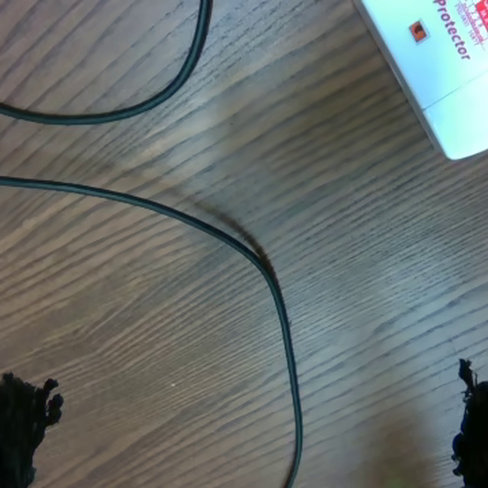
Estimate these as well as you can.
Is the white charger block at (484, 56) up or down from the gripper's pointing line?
up
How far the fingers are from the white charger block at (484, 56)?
16.6 cm
